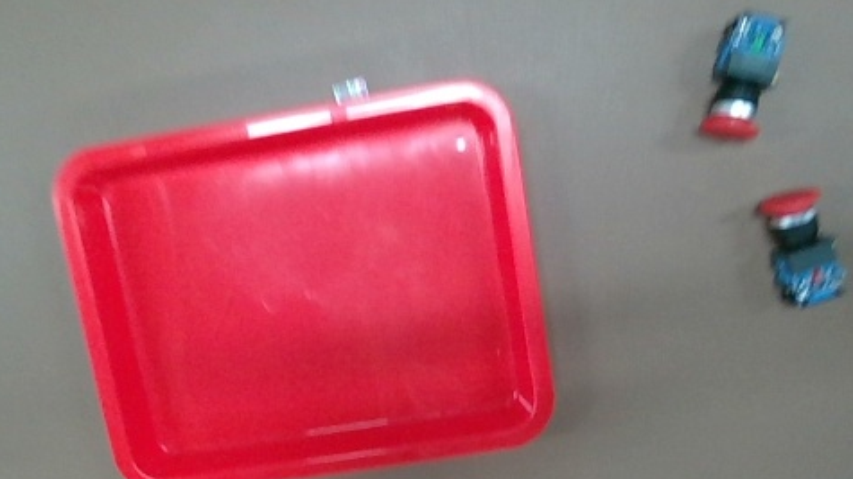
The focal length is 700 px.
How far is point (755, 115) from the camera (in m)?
0.495
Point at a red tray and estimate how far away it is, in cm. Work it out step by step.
Location: (309, 284)
Endpoints: (84, 327), (534, 256)
Size in pixels = sqrt((534 - 84)^2 + (327 - 256)^2) = 456 px
Real size ≈ 33.0 cm
Depth = focal length * real size / size in pixels = 700 * 33.0 / 456 = 50.7 cm
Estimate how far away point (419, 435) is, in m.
0.522
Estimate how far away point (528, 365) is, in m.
0.501
